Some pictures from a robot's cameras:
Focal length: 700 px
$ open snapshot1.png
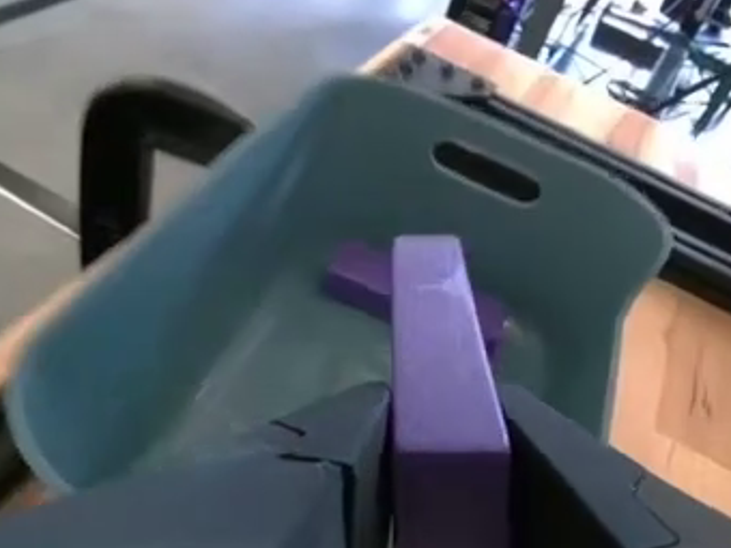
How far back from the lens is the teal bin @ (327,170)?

27.5 cm

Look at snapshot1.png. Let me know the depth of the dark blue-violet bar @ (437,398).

9.1 cm

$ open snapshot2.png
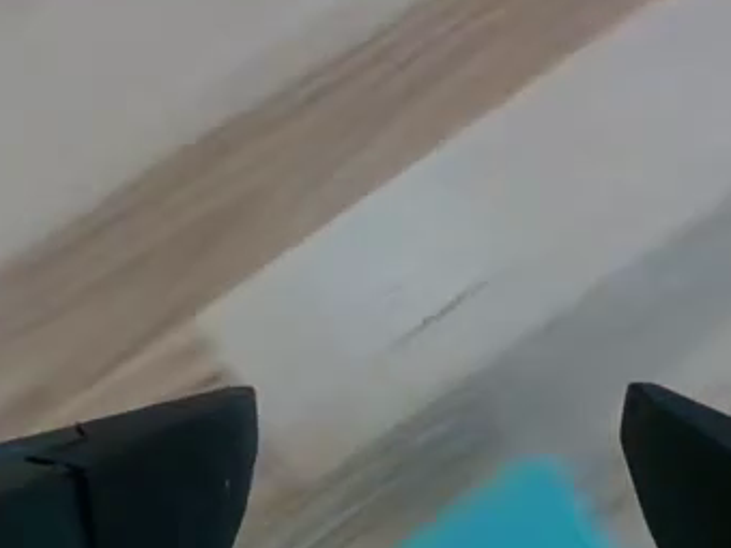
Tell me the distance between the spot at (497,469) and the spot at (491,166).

6.5 cm

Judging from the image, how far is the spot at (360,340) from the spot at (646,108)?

8.1 cm

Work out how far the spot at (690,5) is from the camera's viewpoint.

15.6 cm

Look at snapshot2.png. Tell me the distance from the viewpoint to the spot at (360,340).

15.0 cm

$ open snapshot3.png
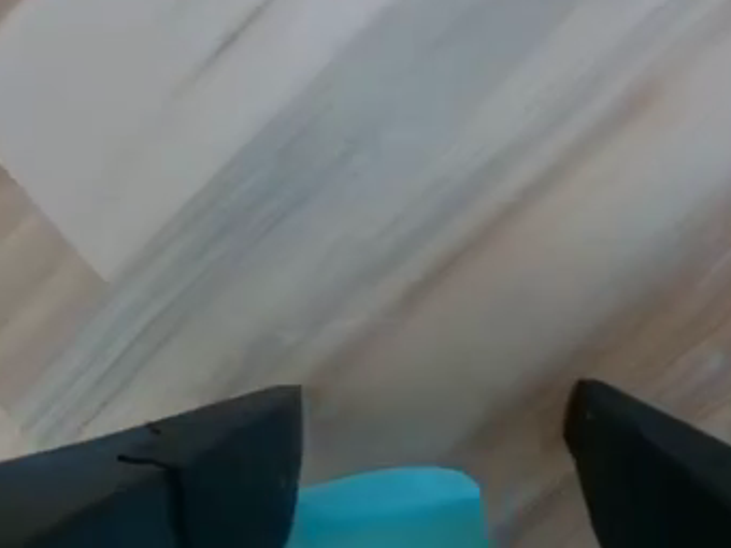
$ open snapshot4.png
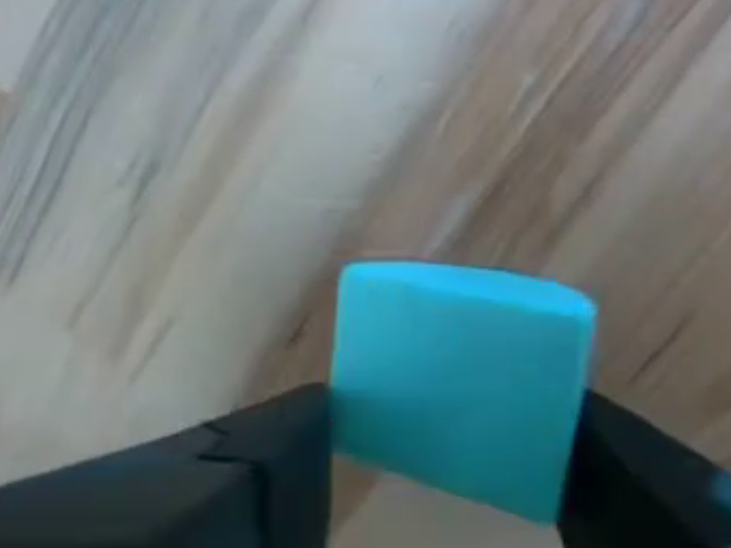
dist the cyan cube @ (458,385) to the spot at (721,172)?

4.9 cm

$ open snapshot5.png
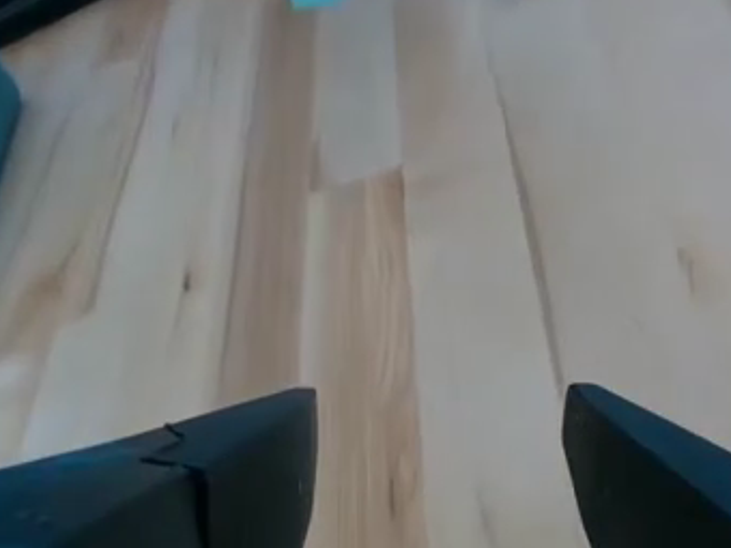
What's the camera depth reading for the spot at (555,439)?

19.7 cm

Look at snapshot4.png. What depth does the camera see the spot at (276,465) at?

6.9 cm

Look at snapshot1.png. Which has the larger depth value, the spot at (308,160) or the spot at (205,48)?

the spot at (205,48)

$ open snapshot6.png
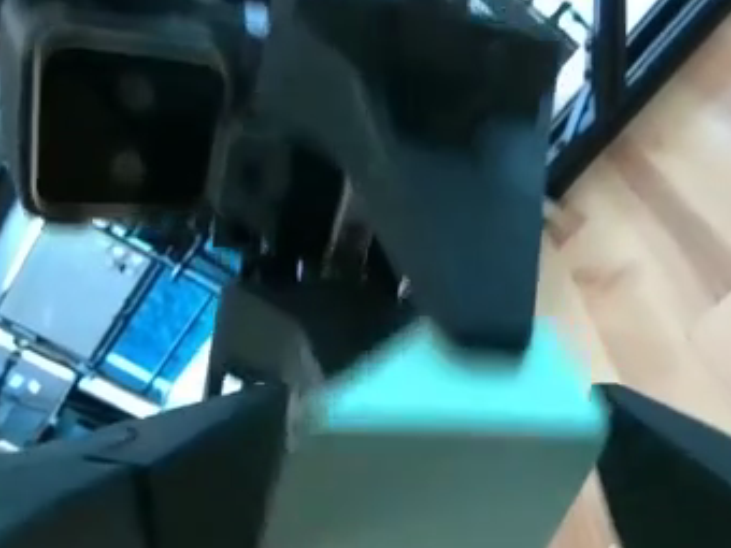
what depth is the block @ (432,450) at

8.8 cm

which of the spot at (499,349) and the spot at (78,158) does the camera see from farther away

the spot at (78,158)

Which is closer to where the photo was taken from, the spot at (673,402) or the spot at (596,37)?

the spot at (673,402)

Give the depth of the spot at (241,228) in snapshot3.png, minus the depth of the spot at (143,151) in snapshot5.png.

-27.0 cm

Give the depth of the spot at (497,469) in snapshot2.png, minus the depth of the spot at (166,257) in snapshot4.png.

2.7 cm

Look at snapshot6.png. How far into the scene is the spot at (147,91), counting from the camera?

16.2 cm

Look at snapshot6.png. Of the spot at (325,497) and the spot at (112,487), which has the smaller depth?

the spot at (112,487)

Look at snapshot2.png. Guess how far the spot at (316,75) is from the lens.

16.1 cm

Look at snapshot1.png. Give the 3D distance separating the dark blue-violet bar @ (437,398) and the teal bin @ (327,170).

19.4 cm

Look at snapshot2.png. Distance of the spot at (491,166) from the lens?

15.4 cm

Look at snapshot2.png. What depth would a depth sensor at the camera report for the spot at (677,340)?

14.4 cm

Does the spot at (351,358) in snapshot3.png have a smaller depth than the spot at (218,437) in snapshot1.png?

yep

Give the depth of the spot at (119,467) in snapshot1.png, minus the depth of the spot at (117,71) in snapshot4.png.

8.2 cm

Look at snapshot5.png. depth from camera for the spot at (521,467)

19.7 cm

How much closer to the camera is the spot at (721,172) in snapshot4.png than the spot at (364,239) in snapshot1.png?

19.8 cm

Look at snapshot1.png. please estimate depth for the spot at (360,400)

8.7 cm

